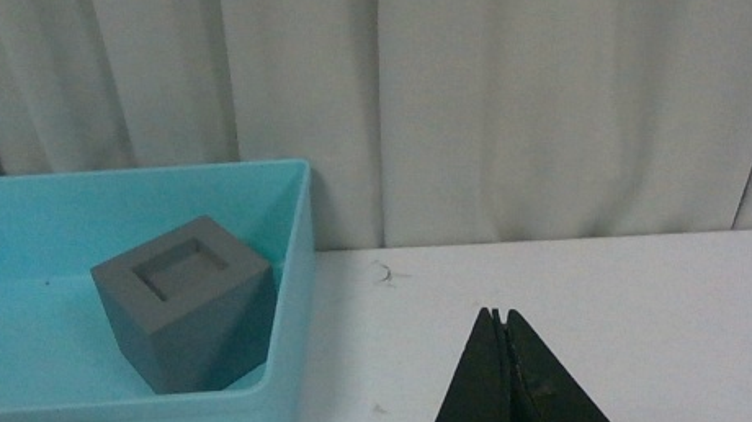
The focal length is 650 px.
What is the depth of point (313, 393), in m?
0.46
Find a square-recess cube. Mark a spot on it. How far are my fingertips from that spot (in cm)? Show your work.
Where the fingertips would meet: pixel (472, 322), depth ~ 10.0 cm
Square-recess cube: pixel (188, 298), depth ~ 41.8 cm
Forward = object depth - fingertip depth = 41.8 - 10.0 = 31.8 cm
Right of the fingertips ~ -15.8 cm
Down from the fingertips ~ 5.6 cm
Distance = sqrt(forward**2 + right**2 + down**2) = sqrt(31.8**2 + (-15.8)**2 + 5.6**2) = 35.9 cm
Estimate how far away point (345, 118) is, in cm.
51.4
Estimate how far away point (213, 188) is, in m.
0.53
